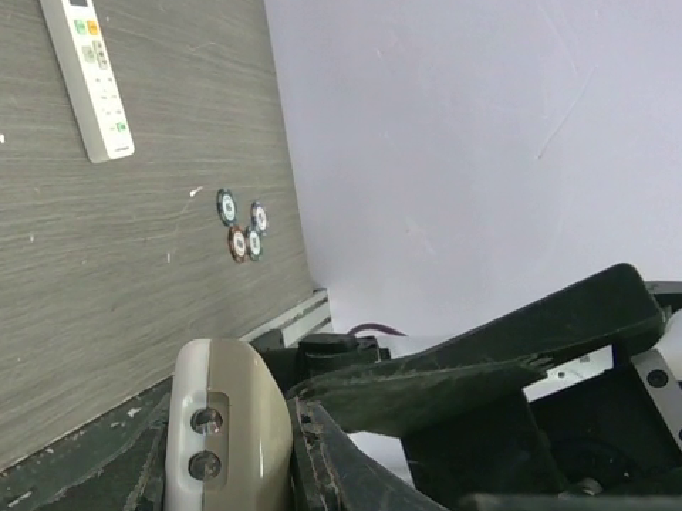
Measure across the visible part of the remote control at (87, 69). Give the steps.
Actual span ~ 3.5 cm
Edges: (64, 76), (109, 63)
Span in the image = sqrt((109 - 64)**2 + (76 - 63)**2) = 47 px
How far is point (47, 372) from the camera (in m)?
0.391
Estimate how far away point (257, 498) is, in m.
0.094
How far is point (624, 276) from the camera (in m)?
0.197
